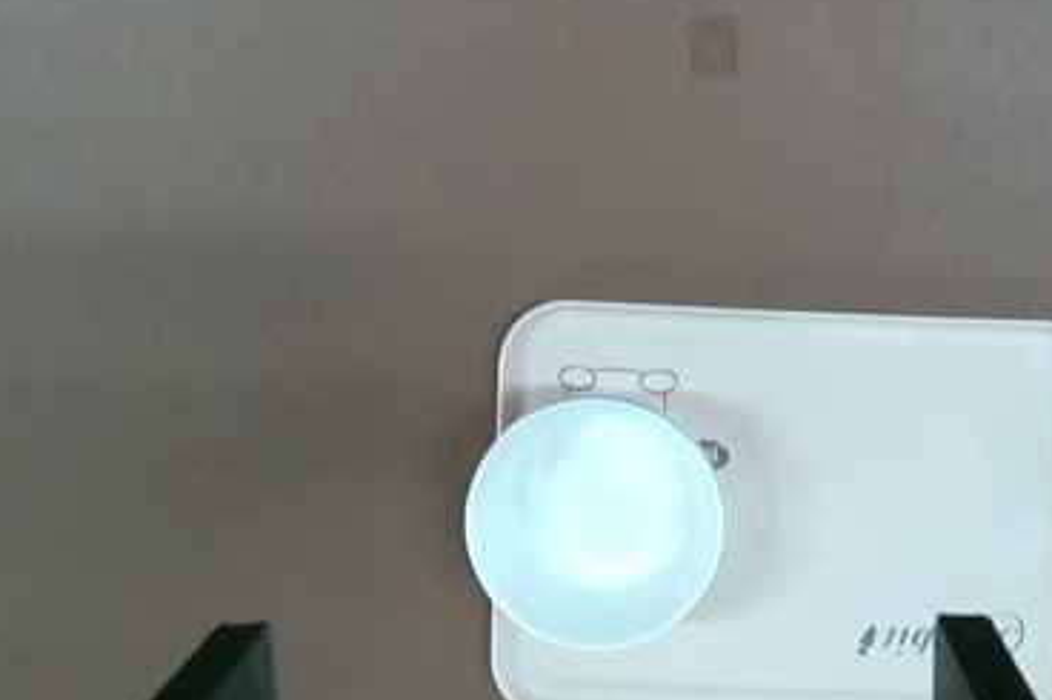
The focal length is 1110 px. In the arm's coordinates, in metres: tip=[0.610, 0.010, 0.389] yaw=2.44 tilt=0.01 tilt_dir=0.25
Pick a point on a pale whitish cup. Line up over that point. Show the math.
Pale whitish cup: pixel (593, 524)
Spot straight below the gripper: (666, 269)
Error right in the picture ≈ -0.037 m
Error up in the picture ≈ -0.125 m
Picture right, in the arm's axes = (cos(yaw), sin(yaw)) = (cos(2.44), sin(2.44)) = (-0.764, 0.645)
Picture up, in the arm's axes = (-sin(yaw), cos(yaw)) = (-0.645, -0.764)
Move = error right × picture right + error up × picture up = -0.037 × (-0.764, 0.645) + (-0.125) × (-0.645, -0.764) = (0.109, 0.072) m
Target = tip + move = (0.610, 0.010) + (0.109, 0.072) = (0.719, 0.082) m
Length of the move = √(0.109² + 0.072²) = 0.131 m
Lined up before the move (within 0.02 m)? 0.131 ≥ 0.02, so no
